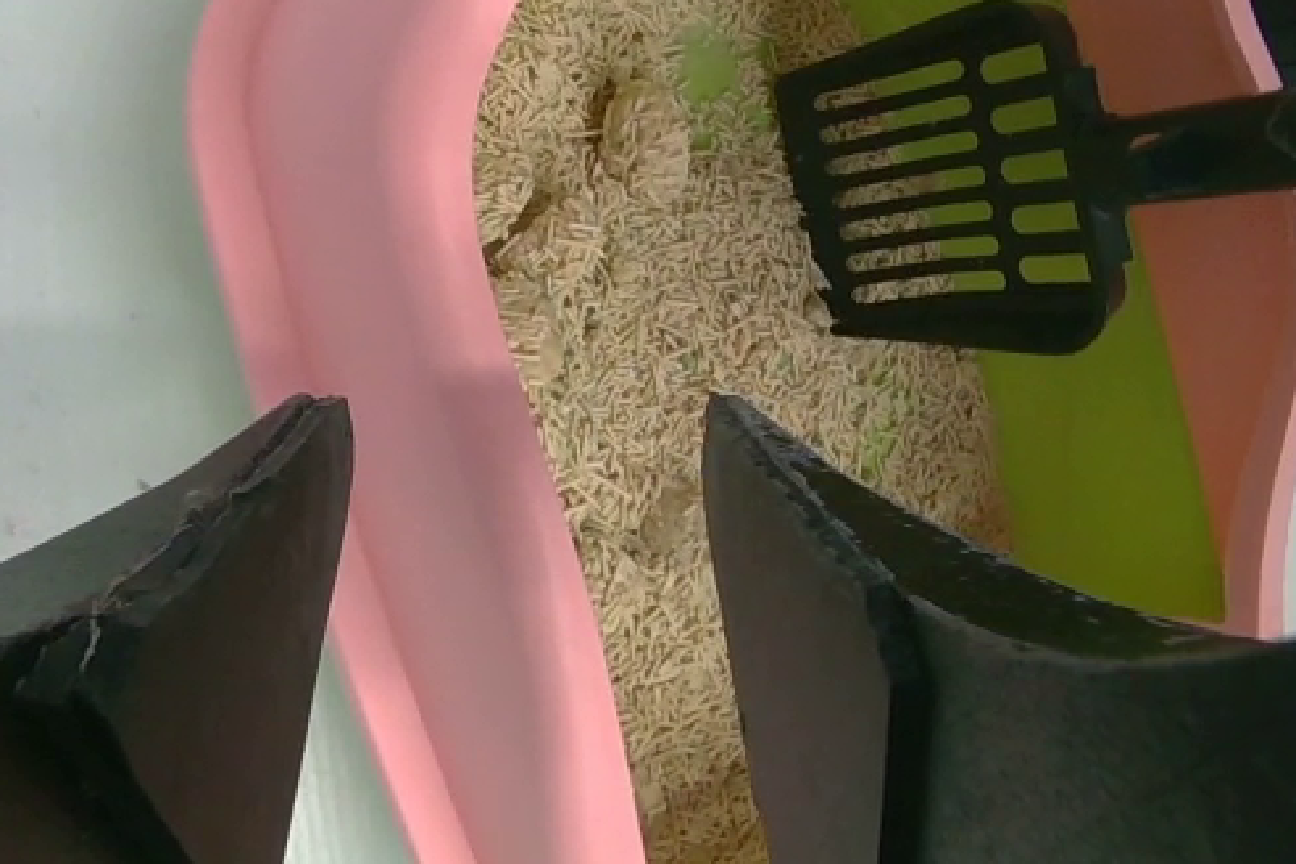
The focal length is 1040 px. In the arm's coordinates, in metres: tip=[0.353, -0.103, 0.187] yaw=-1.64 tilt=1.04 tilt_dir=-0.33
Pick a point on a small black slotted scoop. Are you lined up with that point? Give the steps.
Small black slotted scoop: pixel (968, 175)
Spot straight below the gripper: (452, 411)
Gap right in the picture ~ 0.179 m
Gap up in the picture ~ 0.069 m
Picture right, in the arm's axes = (cos(yaw), sin(yaw)) = (cos(-1.64), sin(-1.64)) = (-0.069, -0.998)
Picture up, in the arm's axes = (-sin(yaw), cos(yaw)) = (0.998, -0.069)
Move = gap right * picture right + gap up * picture up = 0.179 * (-0.069, -0.998) + 0.069 * (0.998, -0.069) = (0.057, -0.183) m
Target = tip + move = (0.353, -0.103) + (0.057, -0.183) = (0.410, -0.286) m
Distance to move = sqrt(0.057**2 + (-0.183)**2) = 0.192 m
Lined up (within 0.02 m)? 0.192 >= 0.02, so no
